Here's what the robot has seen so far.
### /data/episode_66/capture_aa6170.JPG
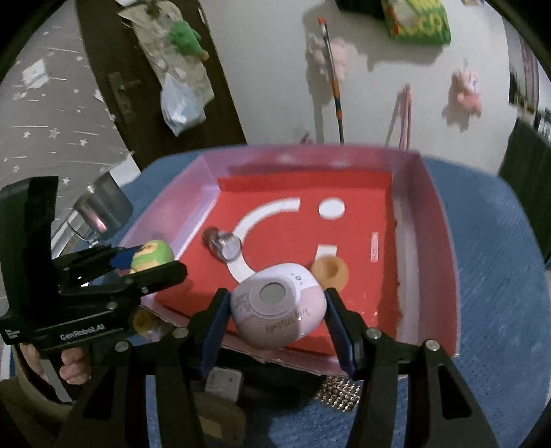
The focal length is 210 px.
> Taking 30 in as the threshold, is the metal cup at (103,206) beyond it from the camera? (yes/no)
No.
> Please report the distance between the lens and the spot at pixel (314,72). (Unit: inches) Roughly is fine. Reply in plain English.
34 in, roughly.
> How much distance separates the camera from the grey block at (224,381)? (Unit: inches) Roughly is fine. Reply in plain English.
Maybe 5 in.
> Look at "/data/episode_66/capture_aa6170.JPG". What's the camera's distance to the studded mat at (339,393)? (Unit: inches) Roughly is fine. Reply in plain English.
Approximately 4 in.
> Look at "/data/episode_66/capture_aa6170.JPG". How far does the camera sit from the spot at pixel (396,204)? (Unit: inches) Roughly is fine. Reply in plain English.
The spot at pixel (396,204) sits about 9 in away.
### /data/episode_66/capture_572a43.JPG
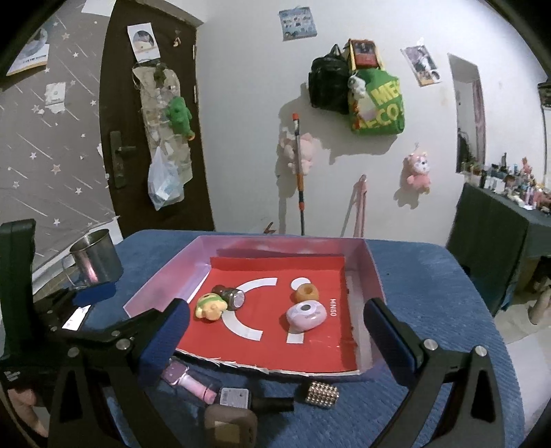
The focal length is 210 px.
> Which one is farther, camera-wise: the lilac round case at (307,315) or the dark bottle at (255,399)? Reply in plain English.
Farther: the lilac round case
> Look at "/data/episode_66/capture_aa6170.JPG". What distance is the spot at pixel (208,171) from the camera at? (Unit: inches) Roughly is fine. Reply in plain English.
Estimated at 13 in.
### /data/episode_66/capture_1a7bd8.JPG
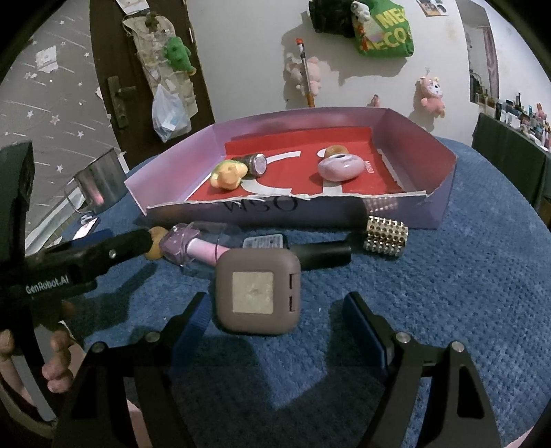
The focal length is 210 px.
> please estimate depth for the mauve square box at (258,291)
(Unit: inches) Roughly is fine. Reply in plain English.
I'd estimate 4 in.
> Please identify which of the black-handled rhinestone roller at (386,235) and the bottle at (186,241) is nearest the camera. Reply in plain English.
The black-handled rhinestone roller is nearer.
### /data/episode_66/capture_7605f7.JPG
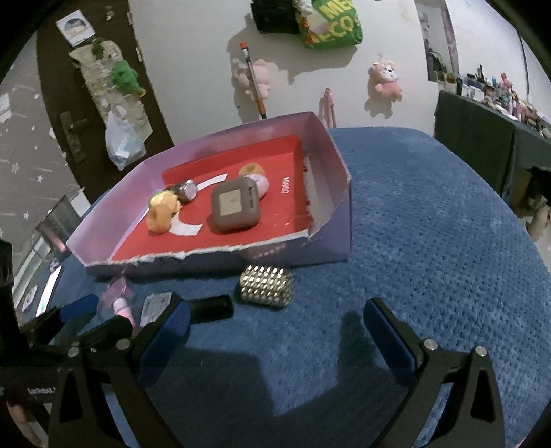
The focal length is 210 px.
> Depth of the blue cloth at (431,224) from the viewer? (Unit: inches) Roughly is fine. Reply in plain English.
The camera is 6 in from the blue cloth at (431,224).
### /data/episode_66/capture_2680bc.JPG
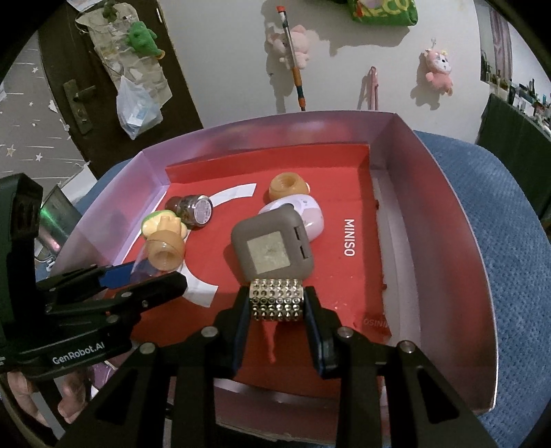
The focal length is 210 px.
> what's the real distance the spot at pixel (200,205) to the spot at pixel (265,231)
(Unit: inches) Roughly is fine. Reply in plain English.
It's about 4 in.
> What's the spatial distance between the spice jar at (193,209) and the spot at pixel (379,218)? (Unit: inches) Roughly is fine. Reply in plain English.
I'd say 7 in.
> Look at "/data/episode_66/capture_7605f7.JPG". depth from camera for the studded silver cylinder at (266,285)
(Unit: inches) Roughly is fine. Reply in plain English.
The studded silver cylinder at (266,285) sits about 5 in away.
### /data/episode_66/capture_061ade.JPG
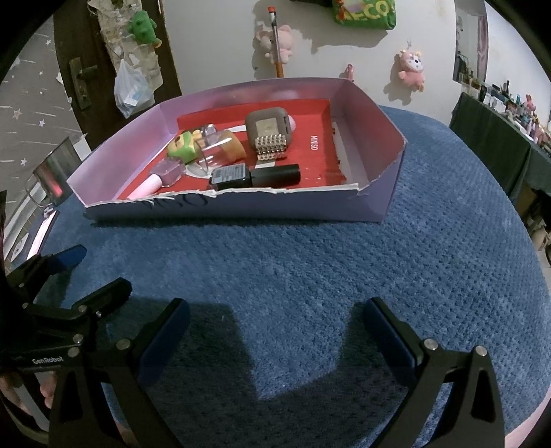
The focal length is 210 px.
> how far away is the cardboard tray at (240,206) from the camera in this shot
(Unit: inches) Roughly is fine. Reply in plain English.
The camera is 6 in from the cardboard tray at (240,206).
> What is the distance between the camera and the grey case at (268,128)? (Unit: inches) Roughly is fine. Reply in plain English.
8 in, roughly.
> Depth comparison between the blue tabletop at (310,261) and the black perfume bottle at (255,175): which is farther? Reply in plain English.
The black perfume bottle, by depth.
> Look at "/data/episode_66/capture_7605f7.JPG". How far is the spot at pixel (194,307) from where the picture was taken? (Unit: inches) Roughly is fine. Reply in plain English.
5 in.
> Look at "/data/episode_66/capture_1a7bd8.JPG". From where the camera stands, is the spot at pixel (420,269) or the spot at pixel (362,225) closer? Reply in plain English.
The spot at pixel (420,269) is nearer.
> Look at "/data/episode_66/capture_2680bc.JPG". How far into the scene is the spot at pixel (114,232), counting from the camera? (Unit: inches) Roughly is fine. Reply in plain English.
The spot at pixel (114,232) sits about 8 in away.
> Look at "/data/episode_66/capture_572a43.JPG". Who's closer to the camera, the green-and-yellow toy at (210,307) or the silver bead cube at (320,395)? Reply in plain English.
The silver bead cube is nearer the lens.
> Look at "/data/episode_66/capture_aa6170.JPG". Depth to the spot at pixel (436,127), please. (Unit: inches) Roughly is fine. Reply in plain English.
Estimated at 32 in.
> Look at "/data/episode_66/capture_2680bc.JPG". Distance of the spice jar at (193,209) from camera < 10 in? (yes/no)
Yes.
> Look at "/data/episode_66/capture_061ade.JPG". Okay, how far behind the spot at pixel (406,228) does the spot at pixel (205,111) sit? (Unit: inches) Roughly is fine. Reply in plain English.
6 in, approximately.
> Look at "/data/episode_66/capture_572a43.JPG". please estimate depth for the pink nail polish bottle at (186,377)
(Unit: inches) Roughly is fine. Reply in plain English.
The depth is 7 in.
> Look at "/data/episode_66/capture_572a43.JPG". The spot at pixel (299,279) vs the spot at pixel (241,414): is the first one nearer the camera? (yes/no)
No.
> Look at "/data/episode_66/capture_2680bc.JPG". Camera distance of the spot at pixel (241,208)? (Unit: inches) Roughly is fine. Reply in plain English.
That's 8 in.
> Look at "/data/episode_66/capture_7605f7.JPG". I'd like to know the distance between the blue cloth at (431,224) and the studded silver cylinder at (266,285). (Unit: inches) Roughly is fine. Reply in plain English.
Straight line: 6 in.
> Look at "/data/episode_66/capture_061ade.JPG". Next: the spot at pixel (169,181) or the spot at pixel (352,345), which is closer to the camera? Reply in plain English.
the spot at pixel (352,345)
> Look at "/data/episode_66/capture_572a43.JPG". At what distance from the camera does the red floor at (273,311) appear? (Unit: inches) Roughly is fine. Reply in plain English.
The camera is 12 in from the red floor at (273,311).
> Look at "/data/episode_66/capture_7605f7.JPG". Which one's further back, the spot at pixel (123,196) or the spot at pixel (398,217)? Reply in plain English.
The more distant is the spot at pixel (123,196).
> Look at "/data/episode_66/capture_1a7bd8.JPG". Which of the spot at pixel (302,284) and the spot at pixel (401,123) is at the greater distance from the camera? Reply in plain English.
The spot at pixel (401,123).
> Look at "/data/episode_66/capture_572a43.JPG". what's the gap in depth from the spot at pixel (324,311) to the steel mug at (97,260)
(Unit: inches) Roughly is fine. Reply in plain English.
It's 3 in deeper.
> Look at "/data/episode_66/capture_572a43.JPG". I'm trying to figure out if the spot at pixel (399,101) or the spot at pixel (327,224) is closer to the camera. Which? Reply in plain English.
The closer one is the spot at pixel (399,101).
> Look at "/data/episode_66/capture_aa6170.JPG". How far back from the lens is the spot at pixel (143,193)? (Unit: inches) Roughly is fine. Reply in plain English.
That's 18 in.
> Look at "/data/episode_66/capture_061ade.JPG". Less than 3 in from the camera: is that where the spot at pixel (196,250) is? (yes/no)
No.
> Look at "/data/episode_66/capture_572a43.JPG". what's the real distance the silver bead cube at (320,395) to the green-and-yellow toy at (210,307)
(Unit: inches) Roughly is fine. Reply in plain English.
I get 7 in.
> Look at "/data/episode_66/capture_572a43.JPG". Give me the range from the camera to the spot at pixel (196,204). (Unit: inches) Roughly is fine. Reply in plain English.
About 53 in from the camera.
